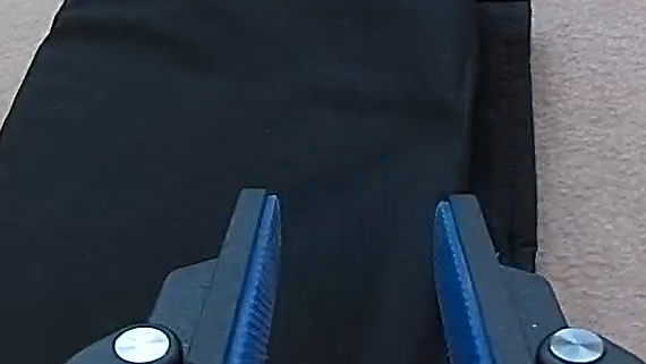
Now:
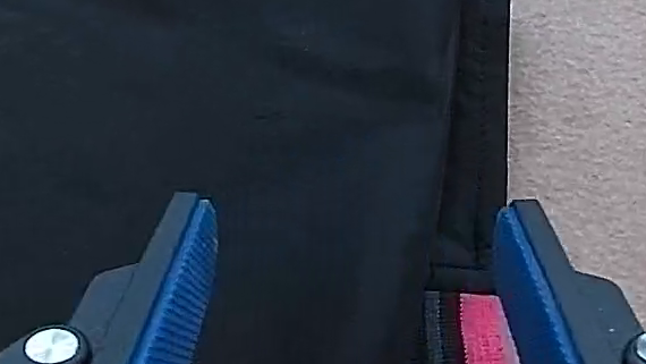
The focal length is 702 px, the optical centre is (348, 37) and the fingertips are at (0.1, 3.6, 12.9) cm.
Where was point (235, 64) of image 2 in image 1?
[274, 106]
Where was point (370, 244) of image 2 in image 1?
[401, 253]
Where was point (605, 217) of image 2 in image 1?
[634, 209]
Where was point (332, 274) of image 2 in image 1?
[370, 282]
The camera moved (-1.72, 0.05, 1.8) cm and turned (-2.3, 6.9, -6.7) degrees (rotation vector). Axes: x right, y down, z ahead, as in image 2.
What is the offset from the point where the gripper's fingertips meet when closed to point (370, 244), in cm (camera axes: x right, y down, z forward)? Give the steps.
Same point in image 1: (401, 253)
Lens distortion: small
With the camera's turn undone = (401, 253) rotated by (2.3, -6.9, 6.7) degrees = (293, 222)
Parallax in x = 293 − 370 = -77 px
Pixels from centre = 293 − 348 = -55 px
Depth = (focal length × move right − pixels from centre × move ahead) ÷ parallax = (702 × (-1.72) − (-55) × 1.8) ÷ (-77) = (-1207.44 − (-99)) ÷ (-77) = -1108.44 ÷ (-77) = 14.4 cm
Right of the camera ≈ 0.5 cm
Down from the camera ≈ 4.4 cm
From the fingertips = (right, down, depth) − fingertips = (0.5, 4.4, 14.4) − (0.1, 3.6, 12.9) = (0.4, 0.8, 1.5) cm
Between the fingers? maybe
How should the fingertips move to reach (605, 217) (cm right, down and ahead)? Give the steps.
Same point in image 1: (634, 209)
Lens distortion: significant, but it mostly cancels in the depth
With the camera's turn undone = (634, 209) rotated by (2.3, -6.9, 6.7) degrees = (519, 199)
Parallax in x = 519 − 605 = -86 px
Pixels from centre = 519 − 348 = 171 px
Depth = (focal length × move right − pixels from centre × move ahead) ÷ parallax = (702 × (-1.72) − 171 × 1.8) ÷ (-86) = (-1207.44 − 307.8) ÷ (-86) = -1515.24 ÷ (-86) = 17.6 cm
Right of the camera ≈ 7.0 cm
Down from the camera ≈ 4.9 cm
From the fingertips = (right, down, depth) − fingertips = (7.0, 4.9, 17.6) − (0.1, 3.6, 12.9) = (6.9, 1.3, 4.7) cm
Between the fingers? no
